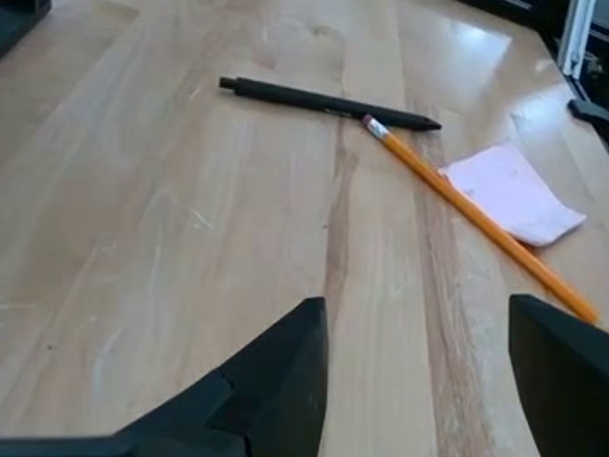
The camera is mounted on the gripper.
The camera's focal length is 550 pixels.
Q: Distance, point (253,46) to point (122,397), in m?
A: 0.261 m
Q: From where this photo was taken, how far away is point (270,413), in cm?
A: 6.7 cm
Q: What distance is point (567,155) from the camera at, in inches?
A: 15.4 in
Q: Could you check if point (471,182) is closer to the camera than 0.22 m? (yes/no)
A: no
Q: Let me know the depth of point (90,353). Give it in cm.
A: 18.5 cm
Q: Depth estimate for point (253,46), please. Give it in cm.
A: 37.0 cm
